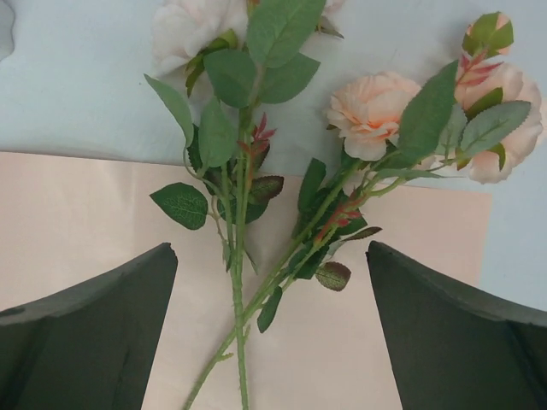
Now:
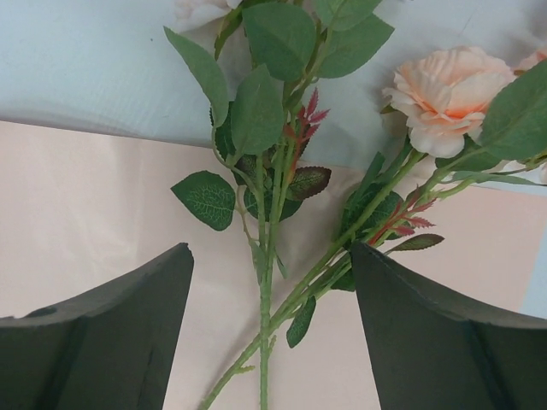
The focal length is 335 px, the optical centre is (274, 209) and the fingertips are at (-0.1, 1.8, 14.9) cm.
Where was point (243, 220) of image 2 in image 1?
[217, 224]
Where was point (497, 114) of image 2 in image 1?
[407, 122]
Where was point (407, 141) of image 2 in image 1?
[343, 149]
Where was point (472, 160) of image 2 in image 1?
[390, 160]
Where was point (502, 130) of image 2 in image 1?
[411, 134]
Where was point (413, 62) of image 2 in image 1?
[345, 87]
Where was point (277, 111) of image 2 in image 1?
[229, 131]
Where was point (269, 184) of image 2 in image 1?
[235, 192]
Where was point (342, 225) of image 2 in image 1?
[299, 225]
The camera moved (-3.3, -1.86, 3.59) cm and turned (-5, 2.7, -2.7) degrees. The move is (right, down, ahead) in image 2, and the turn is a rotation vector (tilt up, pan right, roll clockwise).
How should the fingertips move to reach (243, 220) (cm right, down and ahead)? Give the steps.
Match in image 1: (217, 224)
Lens distortion: small
With the camera's turn undone = (217, 224) rotated by (5, -2.7, 2.7) degrees = (201, 192)
Disparity in x = 201 - 243 = -42 px
Pixels from centre = 201 - 274 = -73 px
Depth = (focal length * move right - pixels from centre * move ahead) / disparity = (335 * (-3.3) - (-73) * 3.59) / (-42) = (-1105.5 - (-262.07)) / (-42) = -843.43 / (-42) = 20.1 cm
Right of the camera = (x - centre x) * depth / focal length = (243 - 274) * 20.1 / 335 = -1.9 cm
Down from the camera = (y - centre y) * depth / focal length = (220 - 209) * 20.1 / 335 = 0.7 cm
Offset = (right, down, depth) - fingertips = (-1.9, 0.7, 20.1) - (-0.1, 1.8, 14.9) = (-1.8, -1.1, 5.2) cm
If I closed now, would that point be between the fingertips? no
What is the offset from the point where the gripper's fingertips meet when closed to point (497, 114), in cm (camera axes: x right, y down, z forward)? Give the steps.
Match in image 1: (407, 122)
Lens distortion: small
With the camera's turn undone = (407, 122) rotated by (5, -2.7, 2.7) degrees = (397, 98)
Disparity in x = 397 - 497 = -100 px
Pixels from centre = 397 - 274 = 123 px
Depth = (focal length * move right - pixels from centre * move ahead) / disparity = (335 * (-3.3) - 123 * 3.59) / (-100) = (-1105.5 - 441.57) / (-100) = -1547.07 / (-100) = 15.5 cm
Right of the camera ≈ 10.5 cm
Down from the camera ≈ -4.5 cm
Offset = (right, down, depth) - fingertips = (10.5, -4.5, 15.5) - (-0.1, 1.8, 14.9) = (10.6, -6.3, 0.6) cm
If I closed now, would that point be between the fingertips? no
